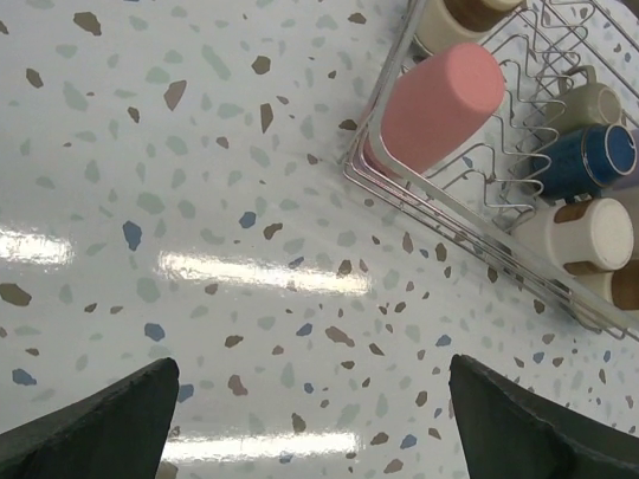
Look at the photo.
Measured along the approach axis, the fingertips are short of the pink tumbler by 22.6 cm.
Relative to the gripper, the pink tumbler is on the right.
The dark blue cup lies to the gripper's right.
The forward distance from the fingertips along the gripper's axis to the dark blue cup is 29.1 cm.
